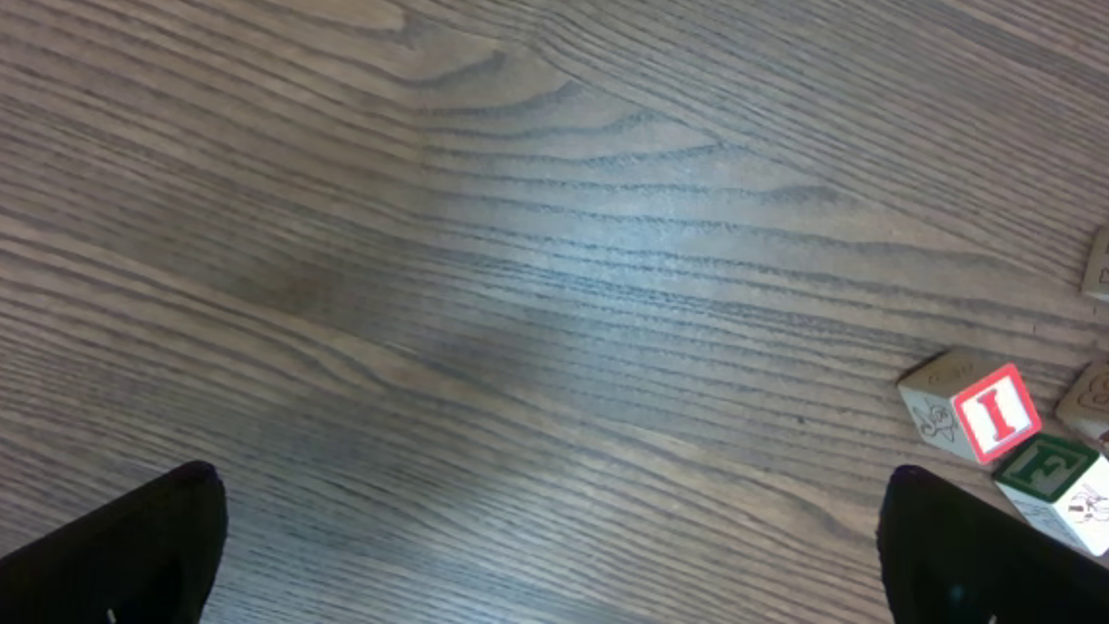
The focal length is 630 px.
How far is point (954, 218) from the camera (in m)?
0.267
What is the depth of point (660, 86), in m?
0.250
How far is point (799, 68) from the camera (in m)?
0.257
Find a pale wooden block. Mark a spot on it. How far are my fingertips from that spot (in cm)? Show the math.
Where the fingertips would meet: at (536, 499), depth ≈ 9.5 cm
Pale wooden block: at (964, 392), depth ≈ 23.5 cm
Ahead = object depth - fingertip depth = 23.5 - 9.5 = 14.0 cm
Right of the fingertips ≈ 16.0 cm
Down from the fingertips ≈ 1.0 cm
Total distance = sqrt(ahead^2 + right^2 + down^2) = sqrt(14.0^2 + 16.0^2 + 1.0^2) = 21.3 cm
